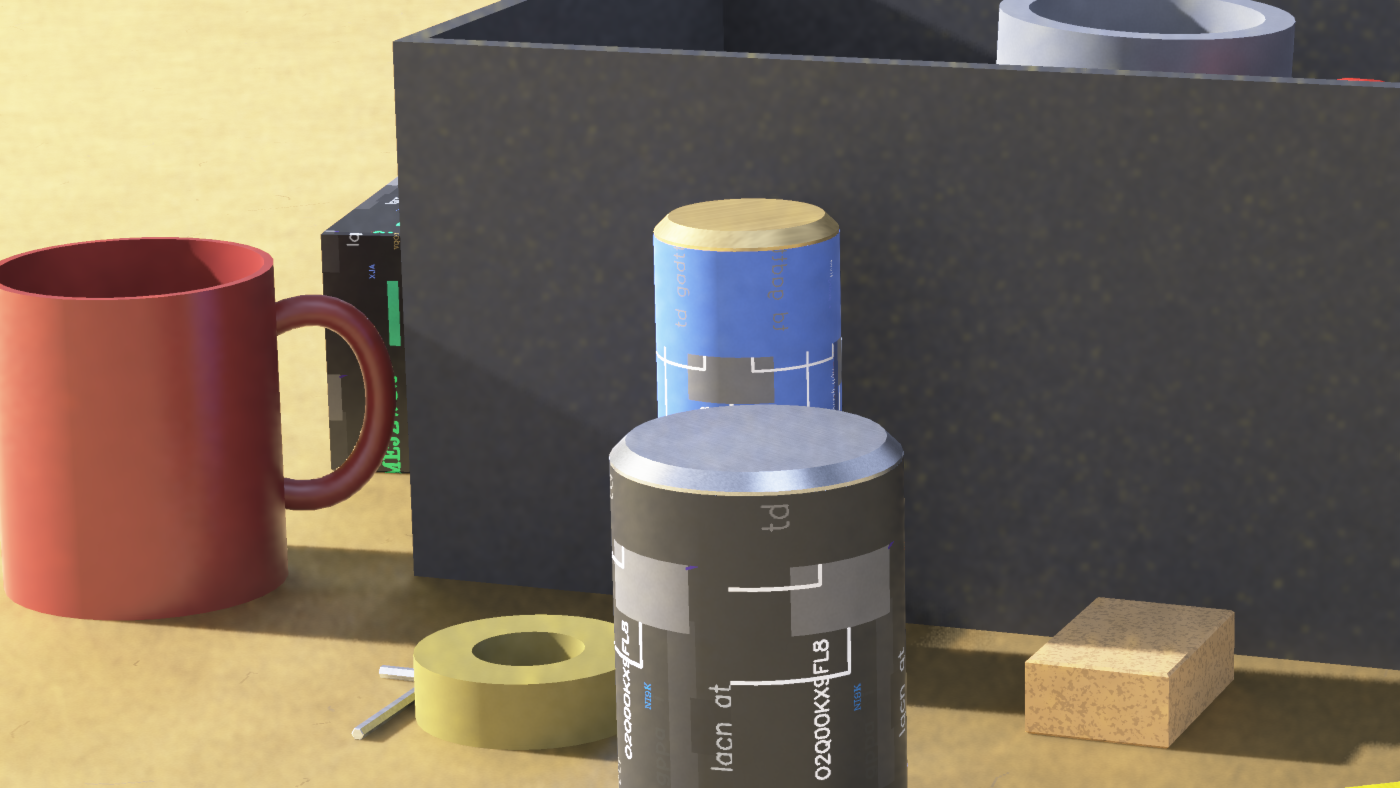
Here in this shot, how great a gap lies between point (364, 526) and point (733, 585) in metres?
0.378

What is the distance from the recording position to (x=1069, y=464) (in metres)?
1.278

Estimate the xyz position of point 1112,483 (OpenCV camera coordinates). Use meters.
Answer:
(0.121, 0.026, 1.274)

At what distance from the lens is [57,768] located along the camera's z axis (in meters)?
1.198

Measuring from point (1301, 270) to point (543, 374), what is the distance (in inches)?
9.52

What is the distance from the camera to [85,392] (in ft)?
4.310

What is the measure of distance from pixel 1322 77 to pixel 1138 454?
261 millimetres

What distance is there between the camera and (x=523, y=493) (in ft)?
4.423

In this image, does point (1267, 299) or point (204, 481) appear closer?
point (1267, 299)

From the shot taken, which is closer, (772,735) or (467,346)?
(772,735)

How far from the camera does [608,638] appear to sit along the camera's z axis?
1.238 m

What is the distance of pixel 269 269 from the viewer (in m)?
1.342

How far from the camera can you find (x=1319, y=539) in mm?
1254

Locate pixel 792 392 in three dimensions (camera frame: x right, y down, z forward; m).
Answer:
(0.026, 0.000, 1.231)

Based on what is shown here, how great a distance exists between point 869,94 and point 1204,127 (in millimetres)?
101

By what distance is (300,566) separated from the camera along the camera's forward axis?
1.383 meters

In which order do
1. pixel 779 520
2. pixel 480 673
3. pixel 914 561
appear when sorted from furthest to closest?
1. pixel 914 561
2. pixel 480 673
3. pixel 779 520
